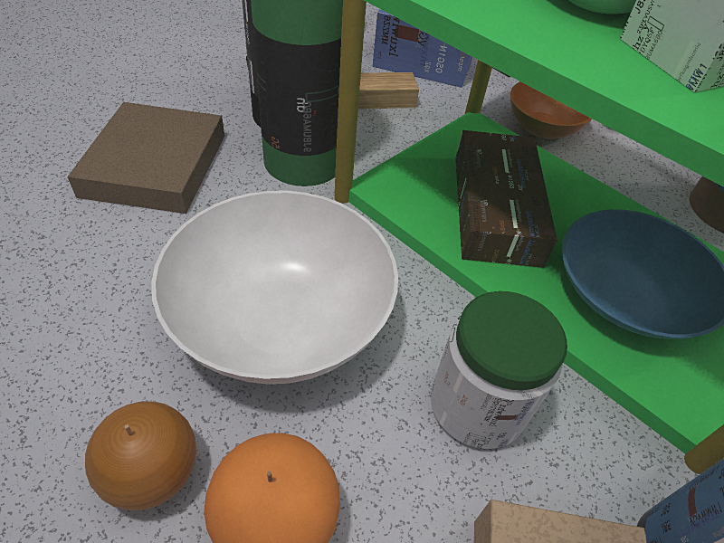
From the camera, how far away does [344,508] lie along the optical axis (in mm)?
372

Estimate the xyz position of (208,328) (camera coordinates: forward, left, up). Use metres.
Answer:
(0.441, 0.123, -0.046)

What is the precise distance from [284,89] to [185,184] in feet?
0.432

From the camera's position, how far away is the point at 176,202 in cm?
53.0

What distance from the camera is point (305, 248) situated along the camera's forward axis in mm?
498

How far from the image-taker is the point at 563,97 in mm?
338

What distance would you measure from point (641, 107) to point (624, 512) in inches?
10.69

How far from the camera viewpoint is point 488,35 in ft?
1.173

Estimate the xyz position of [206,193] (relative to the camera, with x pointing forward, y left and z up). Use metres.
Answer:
(0.563, 0.158, 0.080)

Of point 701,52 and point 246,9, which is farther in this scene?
point 246,9

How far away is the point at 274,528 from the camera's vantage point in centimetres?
29.7

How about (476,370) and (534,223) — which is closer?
(476,370)

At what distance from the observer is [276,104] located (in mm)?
513

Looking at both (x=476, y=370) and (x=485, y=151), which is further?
(x=485, y=151)

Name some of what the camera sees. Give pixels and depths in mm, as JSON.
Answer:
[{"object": "box", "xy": [148, 157], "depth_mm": 548}, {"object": "bowl", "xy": [274, 286], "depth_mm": 486}, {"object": "jar", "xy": [497, 368], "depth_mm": 334}]

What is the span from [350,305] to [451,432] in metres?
0.133

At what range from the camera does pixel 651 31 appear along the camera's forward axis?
0.344 metres

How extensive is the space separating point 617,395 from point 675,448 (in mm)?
54
